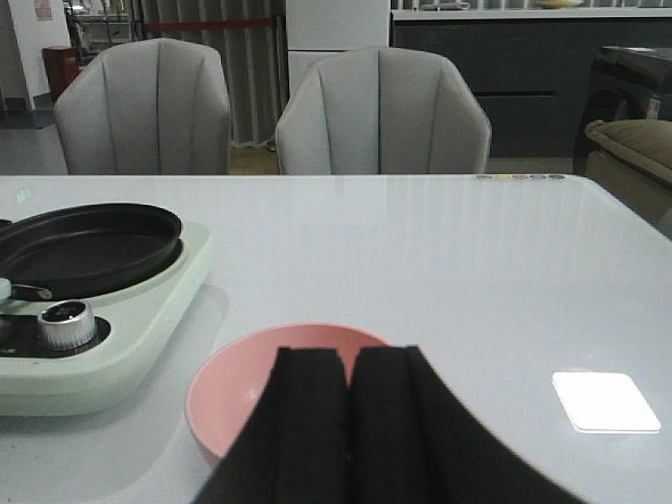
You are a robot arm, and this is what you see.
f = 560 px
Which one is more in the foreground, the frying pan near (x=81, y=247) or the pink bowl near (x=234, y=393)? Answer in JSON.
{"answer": "pink bowl"}

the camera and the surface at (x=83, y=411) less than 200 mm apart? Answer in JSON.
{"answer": false}

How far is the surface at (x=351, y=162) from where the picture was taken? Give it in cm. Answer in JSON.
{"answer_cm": 134.9}

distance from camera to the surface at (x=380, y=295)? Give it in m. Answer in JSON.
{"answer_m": 0.551}

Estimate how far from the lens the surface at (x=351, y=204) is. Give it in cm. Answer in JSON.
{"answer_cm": 78.8}

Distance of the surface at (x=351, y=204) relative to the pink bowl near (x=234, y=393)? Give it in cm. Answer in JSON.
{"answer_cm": 46.3}

